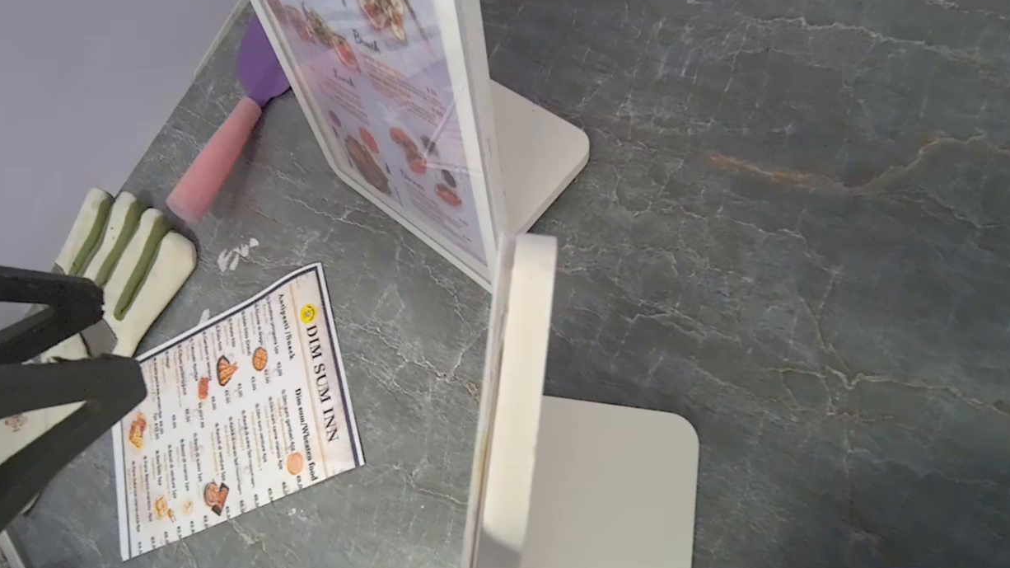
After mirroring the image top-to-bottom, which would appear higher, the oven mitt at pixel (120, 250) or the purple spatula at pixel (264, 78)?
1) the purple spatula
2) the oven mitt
2
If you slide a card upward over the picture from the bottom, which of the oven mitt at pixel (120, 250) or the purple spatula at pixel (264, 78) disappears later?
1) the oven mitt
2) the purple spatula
2
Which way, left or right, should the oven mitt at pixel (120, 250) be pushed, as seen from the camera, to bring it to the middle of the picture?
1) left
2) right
2
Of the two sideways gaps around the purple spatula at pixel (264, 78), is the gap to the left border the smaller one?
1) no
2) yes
2
